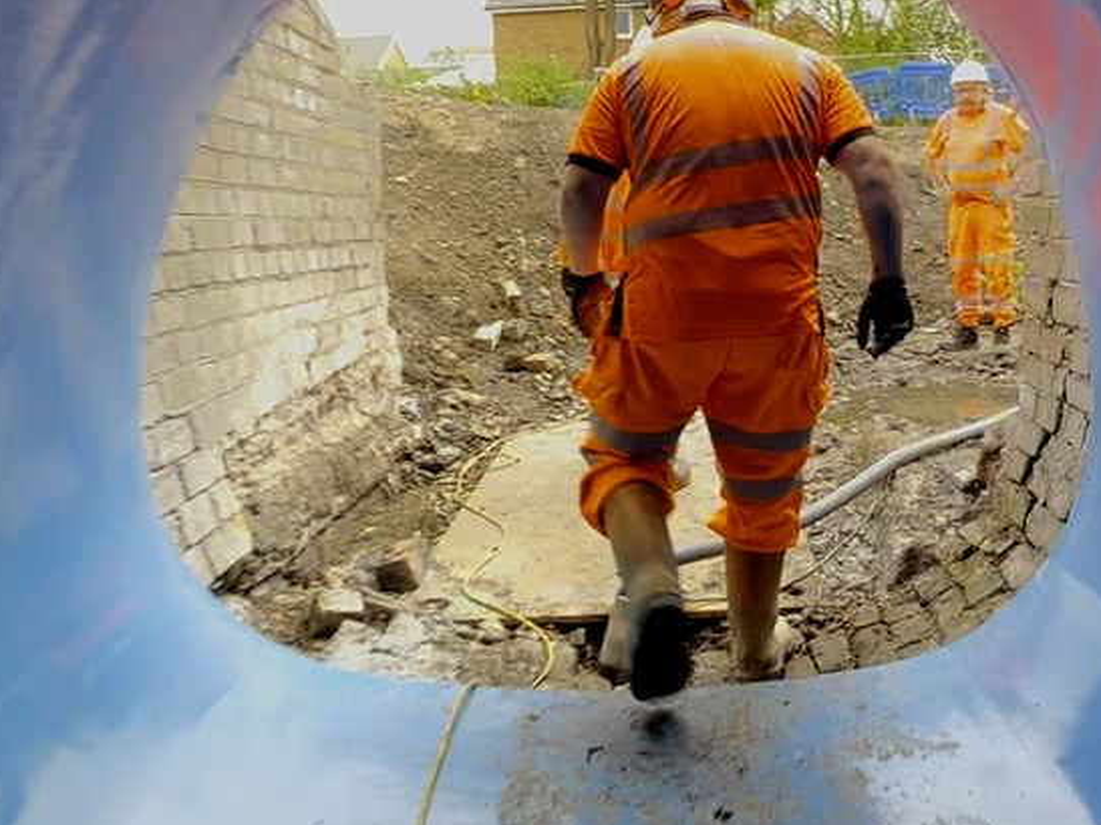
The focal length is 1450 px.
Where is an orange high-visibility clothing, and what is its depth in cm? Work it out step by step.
Pixel: (715, 268)
Endpoints: (711, 524), (723, 21)
Size in the image = √((723 - 711)² + (524 - 21)²) = 503 px
Actual size ≈ 116.8 cm
Depth = focal length × actual size / size in the image = 1450 × 116.8 / 503 = 336.7 cm
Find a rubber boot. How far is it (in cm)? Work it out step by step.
Pixel: (645, 598)
Endpoints: (635, 485), (655, 697)
Size in the image = √((655 - 635)² + (697 - 485)²) = 213 px
Actual size ≈ 47.2 cm
Depth = focal length × actual size / size in the image = 1450 × 47.2 / 213 = 321.3 cm
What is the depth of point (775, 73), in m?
3.395
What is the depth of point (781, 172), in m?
3.342
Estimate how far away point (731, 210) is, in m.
3.304
